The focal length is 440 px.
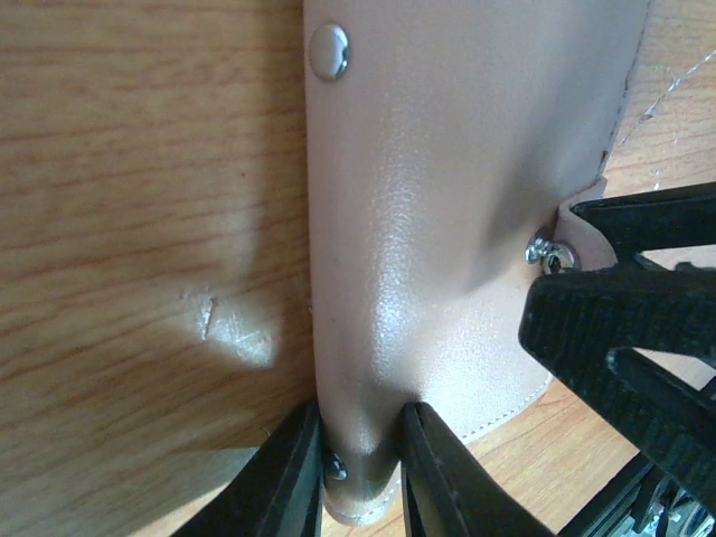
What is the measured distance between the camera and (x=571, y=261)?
96 millimetres

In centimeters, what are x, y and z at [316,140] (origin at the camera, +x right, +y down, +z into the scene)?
(-0.6, -1.9, 6.4)

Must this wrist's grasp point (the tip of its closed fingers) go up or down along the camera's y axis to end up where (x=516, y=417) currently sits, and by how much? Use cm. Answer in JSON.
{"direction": "down", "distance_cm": 2.0}

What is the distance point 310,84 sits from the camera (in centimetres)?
6.2

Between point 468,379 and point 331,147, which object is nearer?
point 331,147

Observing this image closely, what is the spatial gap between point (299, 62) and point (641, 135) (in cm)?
12.8

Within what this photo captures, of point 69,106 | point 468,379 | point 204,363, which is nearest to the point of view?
point 69,106

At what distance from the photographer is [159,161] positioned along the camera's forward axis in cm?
6.1

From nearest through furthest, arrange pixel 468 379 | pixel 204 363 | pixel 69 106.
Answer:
pixel 69 106, pixel 204 363, pixel 468 379

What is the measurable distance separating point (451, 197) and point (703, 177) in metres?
0.182

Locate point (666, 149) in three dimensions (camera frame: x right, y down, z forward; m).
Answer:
(0.113, -0.044, 0.157)

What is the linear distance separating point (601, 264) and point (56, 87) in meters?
0.100

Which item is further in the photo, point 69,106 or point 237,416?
point 237,416

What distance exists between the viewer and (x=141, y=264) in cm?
6.4

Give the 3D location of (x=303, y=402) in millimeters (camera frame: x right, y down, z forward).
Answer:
(-10, 27, 90)

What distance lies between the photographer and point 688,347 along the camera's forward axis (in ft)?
0.191

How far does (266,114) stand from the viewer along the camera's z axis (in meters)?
0.067

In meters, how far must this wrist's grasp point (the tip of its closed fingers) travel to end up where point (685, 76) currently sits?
0.157

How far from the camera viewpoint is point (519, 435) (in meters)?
0.170

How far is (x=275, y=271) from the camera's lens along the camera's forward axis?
7.8cm

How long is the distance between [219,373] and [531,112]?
74mm

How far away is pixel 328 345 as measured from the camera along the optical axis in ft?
0.245

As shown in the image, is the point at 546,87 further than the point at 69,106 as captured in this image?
Yes

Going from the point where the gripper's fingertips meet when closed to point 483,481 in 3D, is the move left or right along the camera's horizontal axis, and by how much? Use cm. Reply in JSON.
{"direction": "right", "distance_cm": 1.6}

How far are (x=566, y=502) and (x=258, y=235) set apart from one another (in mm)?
260

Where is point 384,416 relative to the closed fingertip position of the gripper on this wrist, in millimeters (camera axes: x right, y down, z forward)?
(4, -7, -13)

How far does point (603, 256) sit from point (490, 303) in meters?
0.026
